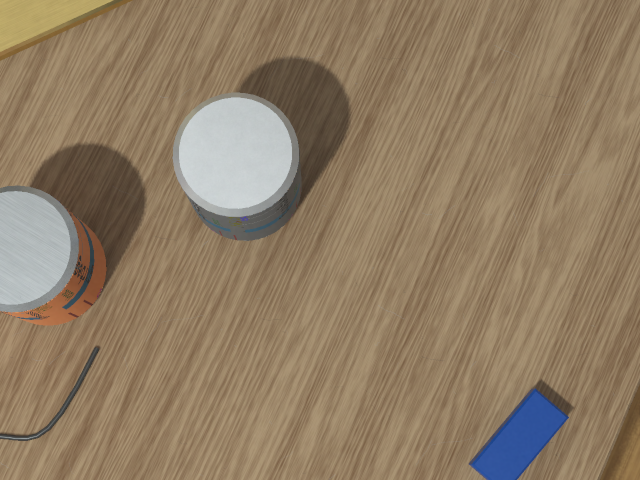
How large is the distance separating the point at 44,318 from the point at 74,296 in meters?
0.028

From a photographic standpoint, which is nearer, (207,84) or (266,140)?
(266,140)

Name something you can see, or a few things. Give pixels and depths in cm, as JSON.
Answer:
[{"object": "can", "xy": [239, 165], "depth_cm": 77.9}]

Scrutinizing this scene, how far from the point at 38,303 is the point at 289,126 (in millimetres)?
177

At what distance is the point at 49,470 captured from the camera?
86.4 centimetres

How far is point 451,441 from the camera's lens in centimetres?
86.6

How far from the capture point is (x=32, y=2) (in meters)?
0.894

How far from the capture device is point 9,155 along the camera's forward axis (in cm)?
89.2

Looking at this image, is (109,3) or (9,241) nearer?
(9,241)

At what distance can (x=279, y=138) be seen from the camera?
2.564 feet

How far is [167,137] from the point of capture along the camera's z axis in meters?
0.894

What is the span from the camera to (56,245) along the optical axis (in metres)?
0.773

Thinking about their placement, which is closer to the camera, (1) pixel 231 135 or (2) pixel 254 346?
(1) pixel 231 135

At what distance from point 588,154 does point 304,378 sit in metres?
0.240

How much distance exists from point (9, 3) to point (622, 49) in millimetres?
411

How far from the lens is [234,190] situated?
2.550 feet

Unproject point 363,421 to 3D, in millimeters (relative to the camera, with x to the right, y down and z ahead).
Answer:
(28, 117, 868)

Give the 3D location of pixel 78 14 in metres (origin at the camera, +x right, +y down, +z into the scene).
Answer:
(-0.161, -0.150, 0.893)
